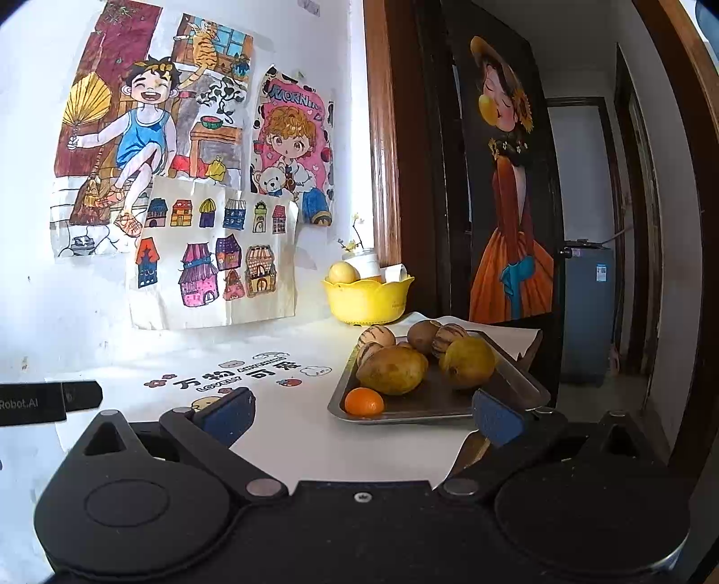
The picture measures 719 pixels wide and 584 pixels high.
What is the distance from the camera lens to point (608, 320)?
159.8cm

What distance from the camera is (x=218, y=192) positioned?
549 millimetres

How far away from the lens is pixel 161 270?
0.48 m

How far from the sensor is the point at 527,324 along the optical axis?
126.5cm

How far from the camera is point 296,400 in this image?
340mm

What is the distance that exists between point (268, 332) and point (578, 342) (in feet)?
5.71

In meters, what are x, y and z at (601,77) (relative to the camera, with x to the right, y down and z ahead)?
(1.862, -1.810, 1.633)

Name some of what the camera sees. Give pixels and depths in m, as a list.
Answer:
- table (288,404): 0.327 m
- metal tray (405,416): 0.271 m
- small orange (364,401): 0.275 m
- yellow bowl (366,301): 0.684 m

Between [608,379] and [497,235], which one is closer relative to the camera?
[497,235]

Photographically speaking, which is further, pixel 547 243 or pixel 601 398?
pixel 601 398

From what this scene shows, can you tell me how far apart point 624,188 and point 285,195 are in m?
2.37

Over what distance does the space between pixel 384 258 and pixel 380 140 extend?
318 millimetres

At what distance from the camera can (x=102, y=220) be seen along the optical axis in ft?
1.27

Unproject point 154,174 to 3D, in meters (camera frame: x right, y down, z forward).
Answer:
(-0.349, -0.227, 0.451)

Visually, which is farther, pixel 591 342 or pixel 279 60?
pixel 591 342

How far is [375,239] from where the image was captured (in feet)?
2.80

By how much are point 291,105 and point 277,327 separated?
0.52 m

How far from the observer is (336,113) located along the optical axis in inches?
31.46
